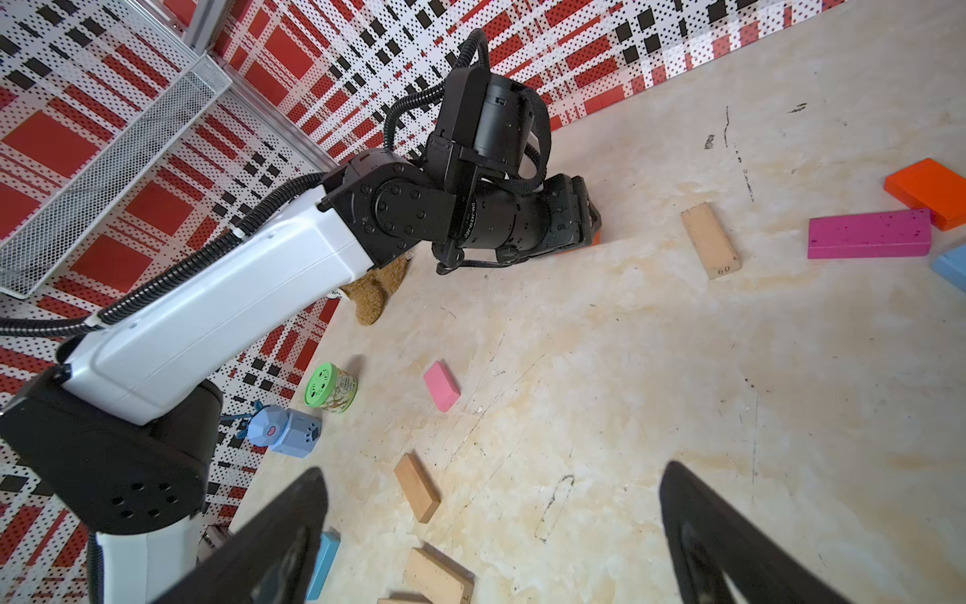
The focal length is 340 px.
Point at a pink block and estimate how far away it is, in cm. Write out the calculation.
Pixel: (887, 233)
Opposite edges: (868, 214), (870, 257)
Size in pixels = √((870 - 868)² + (257 - 214)²) = 43 px
Physical size ≈ 3.0 cm
Distance from the camera = focal length · physical size / size in pixels = 340 · 3.0 / 43 = 23.7 cm
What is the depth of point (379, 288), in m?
0.641
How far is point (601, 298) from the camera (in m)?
0.369
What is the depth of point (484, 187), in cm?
28.0
